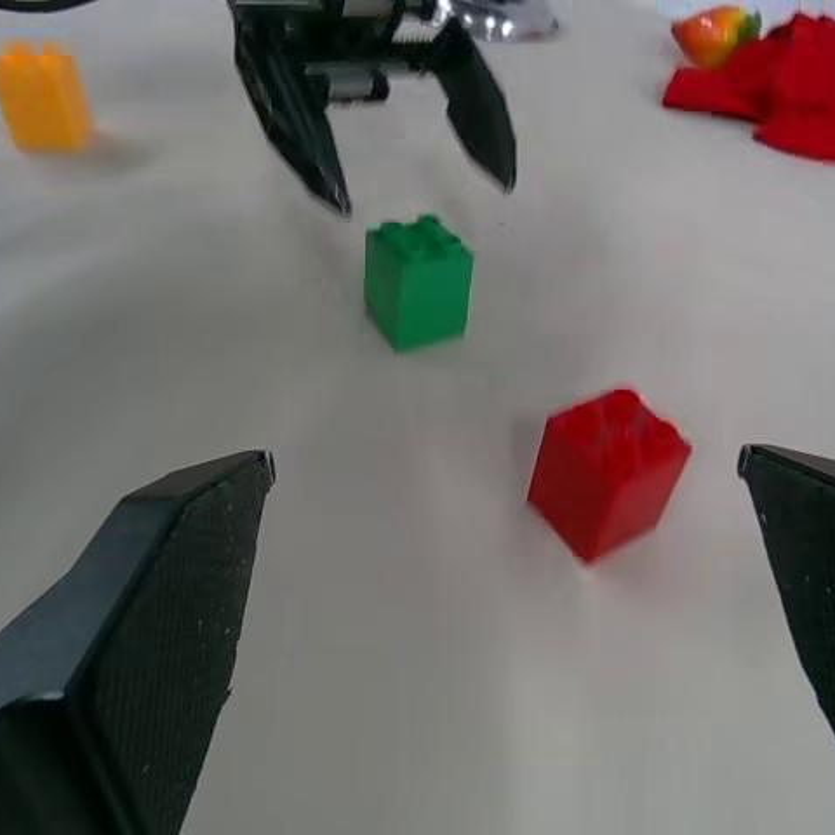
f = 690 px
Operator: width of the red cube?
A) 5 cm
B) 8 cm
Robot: A) 5 cm
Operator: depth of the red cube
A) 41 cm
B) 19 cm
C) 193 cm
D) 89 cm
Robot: B) 19 cm
